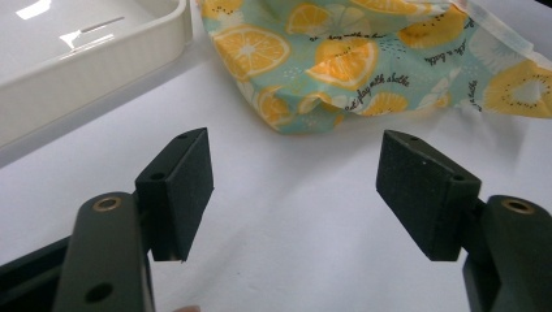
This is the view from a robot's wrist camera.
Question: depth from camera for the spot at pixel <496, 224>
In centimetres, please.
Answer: approximately 6.3 centimetres

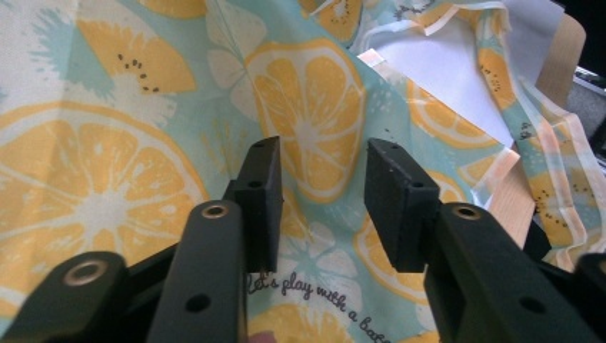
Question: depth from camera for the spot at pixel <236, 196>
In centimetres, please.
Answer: approximately 8.0 centimetres

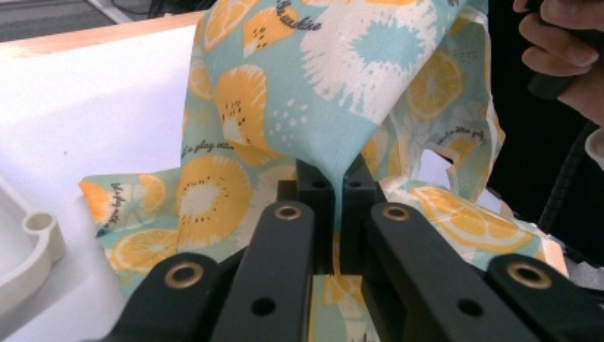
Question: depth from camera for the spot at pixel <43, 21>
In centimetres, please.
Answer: approximately 133.7 centimetres

